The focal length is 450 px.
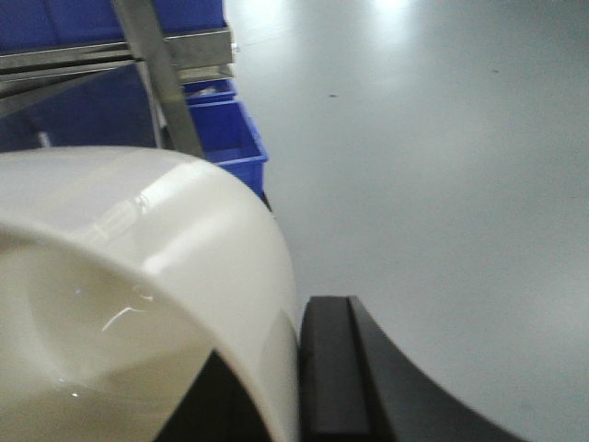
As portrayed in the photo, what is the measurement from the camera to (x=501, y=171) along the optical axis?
1671 millimetres

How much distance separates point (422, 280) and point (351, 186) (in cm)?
47.5

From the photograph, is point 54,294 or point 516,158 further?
point 516,158

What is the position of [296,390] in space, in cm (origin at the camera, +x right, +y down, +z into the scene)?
(0.1, 3.6, 9.0)

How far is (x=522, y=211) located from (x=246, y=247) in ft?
5.28

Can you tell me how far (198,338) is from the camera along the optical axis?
15.4cm

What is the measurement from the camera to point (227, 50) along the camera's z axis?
34.25 inches

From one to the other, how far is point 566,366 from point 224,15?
1.15 metres

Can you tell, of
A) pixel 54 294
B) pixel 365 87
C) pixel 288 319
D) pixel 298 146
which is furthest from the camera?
pixel 365 87

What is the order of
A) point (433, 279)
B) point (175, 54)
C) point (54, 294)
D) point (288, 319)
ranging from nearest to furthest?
1. point (288, 319)
2. point (54, 294)
3. point (175, 54)
4. point (433, 279)

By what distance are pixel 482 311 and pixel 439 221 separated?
0.35 metres

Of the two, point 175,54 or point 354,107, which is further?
point 354,107

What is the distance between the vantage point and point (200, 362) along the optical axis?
0.15 metres

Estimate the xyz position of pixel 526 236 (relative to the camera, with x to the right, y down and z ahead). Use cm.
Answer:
(73.8, 9.3, 145.1)

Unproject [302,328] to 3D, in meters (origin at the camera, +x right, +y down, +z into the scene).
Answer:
(0.002, 0.028, 0.106)

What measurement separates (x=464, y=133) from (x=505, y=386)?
106.2cm

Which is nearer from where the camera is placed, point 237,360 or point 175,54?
point 237,360

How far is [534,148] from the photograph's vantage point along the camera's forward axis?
175.6 centimetres

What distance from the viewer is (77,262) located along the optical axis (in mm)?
151

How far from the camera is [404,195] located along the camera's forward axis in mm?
1638

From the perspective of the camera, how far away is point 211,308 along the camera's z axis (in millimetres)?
82

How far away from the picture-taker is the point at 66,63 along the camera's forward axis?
2.574 feet
